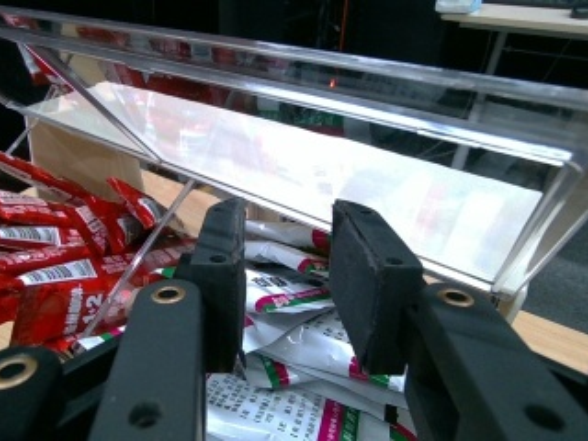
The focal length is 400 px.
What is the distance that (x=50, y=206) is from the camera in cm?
19.8

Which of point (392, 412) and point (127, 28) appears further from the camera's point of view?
point (392, 412)

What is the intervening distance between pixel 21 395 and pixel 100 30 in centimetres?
9.4

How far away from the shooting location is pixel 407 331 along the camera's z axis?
0.249ft

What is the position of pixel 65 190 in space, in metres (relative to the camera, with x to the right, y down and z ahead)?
(-0.132, -0.018, 0.218)

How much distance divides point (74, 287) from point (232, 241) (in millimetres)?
108

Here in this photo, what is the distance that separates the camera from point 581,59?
1.54m

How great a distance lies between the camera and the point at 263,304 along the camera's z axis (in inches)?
5.51

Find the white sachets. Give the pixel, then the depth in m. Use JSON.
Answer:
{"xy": [300, 353], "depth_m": 0.149}

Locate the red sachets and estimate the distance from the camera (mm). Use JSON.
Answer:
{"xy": [43, 267], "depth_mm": 165}

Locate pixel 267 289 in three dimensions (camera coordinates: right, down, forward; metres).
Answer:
(-0.010, 0.025, 0.147)

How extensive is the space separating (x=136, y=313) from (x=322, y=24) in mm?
1969

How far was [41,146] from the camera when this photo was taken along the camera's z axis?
9.42 inches

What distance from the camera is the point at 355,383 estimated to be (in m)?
0.14

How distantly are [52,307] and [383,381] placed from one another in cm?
12.6

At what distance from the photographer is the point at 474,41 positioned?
1.54 meters

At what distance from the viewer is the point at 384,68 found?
74mm

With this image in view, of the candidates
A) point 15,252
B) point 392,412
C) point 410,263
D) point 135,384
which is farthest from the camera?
point 15,252

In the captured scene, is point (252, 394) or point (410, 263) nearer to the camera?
point (410, 263)
